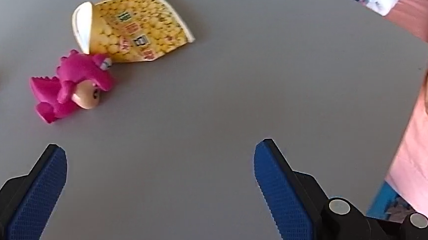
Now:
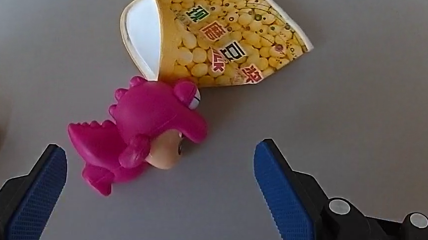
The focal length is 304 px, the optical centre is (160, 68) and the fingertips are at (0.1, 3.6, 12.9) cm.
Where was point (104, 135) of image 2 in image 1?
[51, 84]
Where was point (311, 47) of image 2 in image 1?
[193, 39]
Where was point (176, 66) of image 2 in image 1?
[98, 45]
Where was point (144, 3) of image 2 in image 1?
[85, 6]
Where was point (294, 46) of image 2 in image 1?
[180, 38]
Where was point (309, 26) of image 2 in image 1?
[197, 26]
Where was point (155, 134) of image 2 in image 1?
[77, 81]
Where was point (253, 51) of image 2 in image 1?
[153, 40]
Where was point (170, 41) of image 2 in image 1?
[95, 30]
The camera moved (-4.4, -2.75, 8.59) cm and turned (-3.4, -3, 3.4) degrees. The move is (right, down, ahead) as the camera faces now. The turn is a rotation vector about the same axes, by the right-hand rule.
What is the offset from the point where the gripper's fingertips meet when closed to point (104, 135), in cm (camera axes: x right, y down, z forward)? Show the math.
Same point in image 1: (51, 84)
Lens distortion: small
Without the rotation = (51, 84) rotated by (3.4, 3, -3.4) degrees = (69, 72)
Shift in y = 72 - 135 = -63 px
Pixels from centre = 72 - 68 = 4 px
Depth = (focal length * move down - pixels from centre * move ahead) / shift = (304 * (-2.75) - 4 * 8.59) / (-63) = (-836 - 34.36) / (-63) = -870.36 / (-63) = 13.8 cm
Right of the camera = (x - centre x) * depth / focal length = (104 - 160) * 13.8 / 304 = -2.5 cm
Down from the camera = (y - centre y) * depth / focal length = (135 - 68) * 13.8 / 304 = 3.0 cm
From the fingertips = (right, down, depth) - fingertips = (-2.5, 3.0, 13.8) - (0.1, 3.6, 12.9) = (-2.6, -0.6, 0.9) cm
Between the fingers? maybe
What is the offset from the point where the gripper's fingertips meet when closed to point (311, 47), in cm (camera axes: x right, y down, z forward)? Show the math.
Same point in image 1: (193, 39)
Lens distortion: too large to triangulate
Depth ≈ 14.5 cm
Right of the camera ≈ 8.0 cm
Down from the camera ≈ -1.1 cm
From the fingertips = (right, down, depth) - fingertips = (8.0, -1.1, 14.5) - (0.1, 3.6, 12.9) = (7.9, -4.7, 1.6) cm
Between the fingers? no
